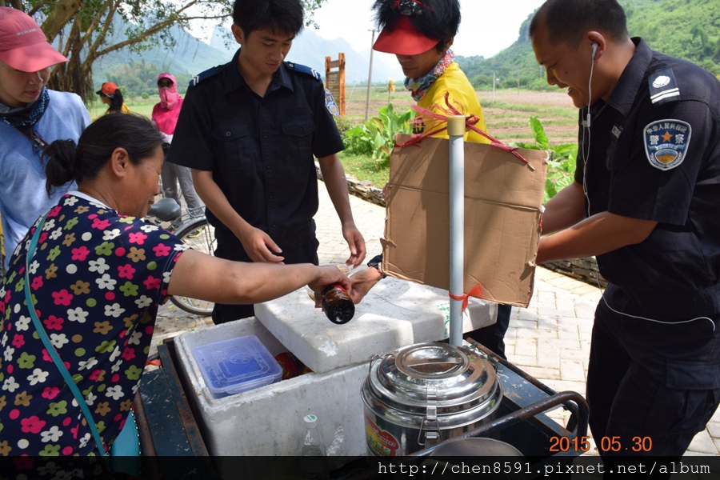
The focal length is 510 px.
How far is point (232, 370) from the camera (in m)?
1.97
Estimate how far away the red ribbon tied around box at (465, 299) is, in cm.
166.8
